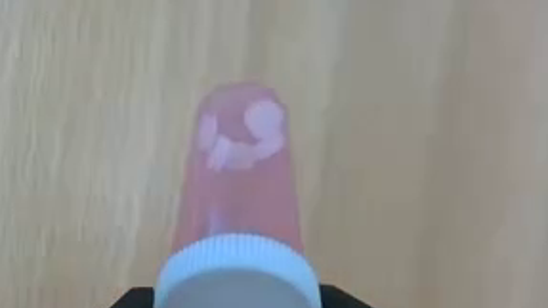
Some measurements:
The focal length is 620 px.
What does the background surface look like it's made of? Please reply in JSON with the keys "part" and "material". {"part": "background surface", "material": "wood or a wood-look laminate"}
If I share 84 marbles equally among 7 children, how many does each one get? 12 marbles each
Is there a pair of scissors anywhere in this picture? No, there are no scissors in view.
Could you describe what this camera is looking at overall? A translucent pink container with a ridged, pale bluish-white cap lies near the bottom middle, with pale rounded pieces showing at its far end. Behind it is a light, wood-grained surface, and small dark parts, probably the gripper's, peek in on either side of the cap. The picture is a bit blurry.
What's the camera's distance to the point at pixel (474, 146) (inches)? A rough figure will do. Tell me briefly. Approximately 7 inches.
